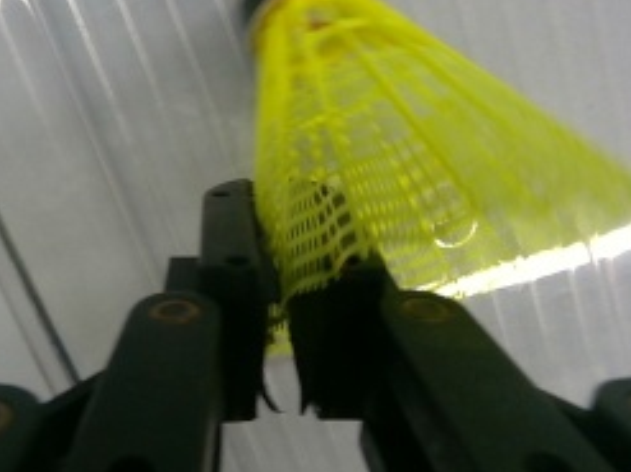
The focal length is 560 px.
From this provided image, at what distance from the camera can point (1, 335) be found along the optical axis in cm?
12.9

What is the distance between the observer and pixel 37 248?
128 millimetres

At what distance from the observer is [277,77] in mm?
100

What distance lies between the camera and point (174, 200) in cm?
13.3

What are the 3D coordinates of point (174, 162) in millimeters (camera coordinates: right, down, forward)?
(-34, -18, 131)

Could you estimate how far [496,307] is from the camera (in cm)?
15.3

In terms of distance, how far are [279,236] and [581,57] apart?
9.8 centimetres

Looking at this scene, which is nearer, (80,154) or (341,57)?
(341,57)

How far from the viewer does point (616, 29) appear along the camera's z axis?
14.8 centimetres

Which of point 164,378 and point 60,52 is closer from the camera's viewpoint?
point 164,378

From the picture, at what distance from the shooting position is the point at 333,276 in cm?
8.5

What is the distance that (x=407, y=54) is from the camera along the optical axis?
0.324 feet

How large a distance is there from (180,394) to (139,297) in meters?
0.079

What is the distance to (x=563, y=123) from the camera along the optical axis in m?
0.149

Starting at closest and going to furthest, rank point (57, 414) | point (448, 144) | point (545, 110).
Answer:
point (57, 414) → point (448, 144) → point (545, 110)

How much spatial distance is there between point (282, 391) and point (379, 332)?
0.073 m

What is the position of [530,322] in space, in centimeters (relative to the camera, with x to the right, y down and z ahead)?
(5.7, 2.4, 15.6)

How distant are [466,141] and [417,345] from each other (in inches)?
1.54

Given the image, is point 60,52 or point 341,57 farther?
point 60,52

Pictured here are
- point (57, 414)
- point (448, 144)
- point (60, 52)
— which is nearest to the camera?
point (57, 414)

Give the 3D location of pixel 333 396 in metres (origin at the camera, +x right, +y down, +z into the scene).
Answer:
(0.003, 0.025, 0.087)

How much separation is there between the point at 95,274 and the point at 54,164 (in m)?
0.028

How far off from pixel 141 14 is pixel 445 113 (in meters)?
0.074
